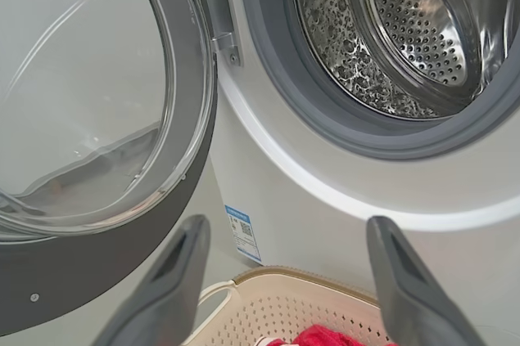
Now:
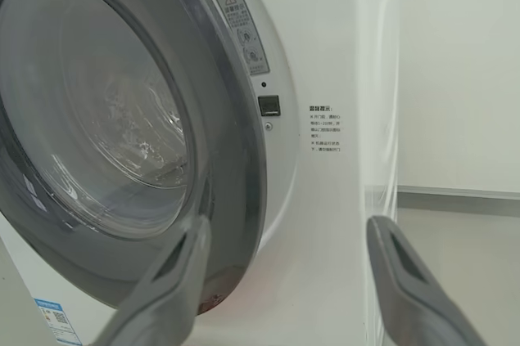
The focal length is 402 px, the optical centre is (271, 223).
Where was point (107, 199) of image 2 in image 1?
[330, 114]
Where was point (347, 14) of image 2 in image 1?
out of view
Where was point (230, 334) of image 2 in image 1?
hidden
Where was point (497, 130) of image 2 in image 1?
out of view
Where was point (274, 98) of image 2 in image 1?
out of view
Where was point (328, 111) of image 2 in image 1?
out of view
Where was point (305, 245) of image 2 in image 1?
out of view
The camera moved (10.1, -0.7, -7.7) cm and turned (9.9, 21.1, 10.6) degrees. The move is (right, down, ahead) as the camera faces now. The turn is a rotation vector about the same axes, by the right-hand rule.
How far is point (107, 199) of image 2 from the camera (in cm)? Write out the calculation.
Same point in image 1: (330, 114)
Lens distortion: small
Without the rotation = (330, 114) rotated by (-9.9, -21.1, -10.6) degrees = (166, 190)
Shift in x = 166 - 107 = 59 px
Pixels from centre = 166 - 271 = -105 px
Depth = (focal length · move right - pixels from centre · move ahead) / shift = (402 · 10.1 - (-105) · (-7.7)) / 59 = (4060.2 - 808.5) / 59 = 3251.7 / 59 = 55.1 cm
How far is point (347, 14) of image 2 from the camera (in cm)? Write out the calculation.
Same point in image 1: out of view, so can't triangulate
Depth by eye ≈ 34.0 cm
